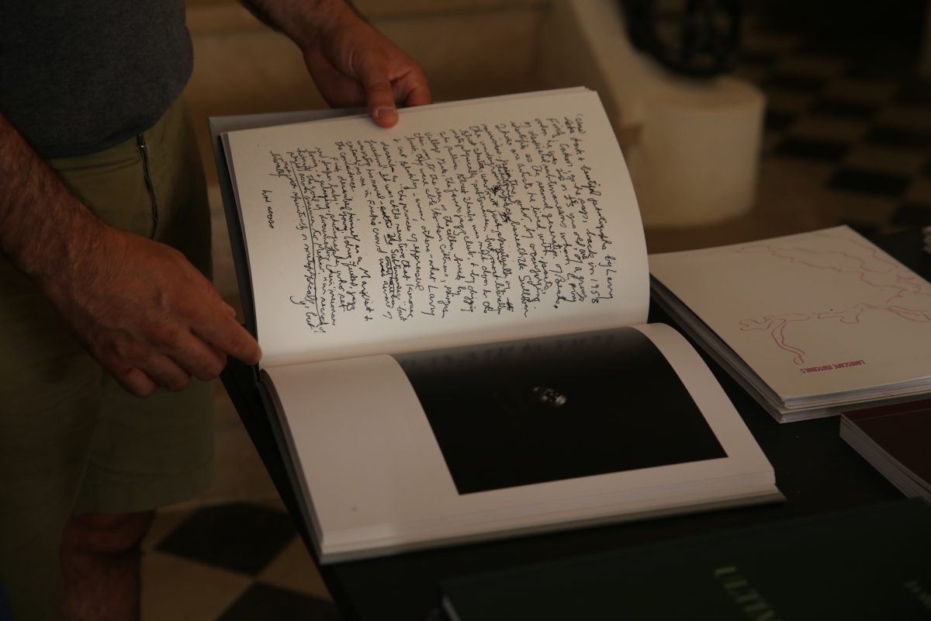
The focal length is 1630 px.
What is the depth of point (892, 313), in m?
1.377
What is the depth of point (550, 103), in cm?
141.0
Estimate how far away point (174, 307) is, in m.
1.272
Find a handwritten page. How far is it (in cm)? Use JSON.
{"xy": [437, 227], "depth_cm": 129.2}
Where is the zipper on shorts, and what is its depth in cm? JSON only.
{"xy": [148, 182], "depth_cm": 153.4}
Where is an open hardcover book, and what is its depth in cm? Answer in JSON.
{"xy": [467, 326], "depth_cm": 128.7}
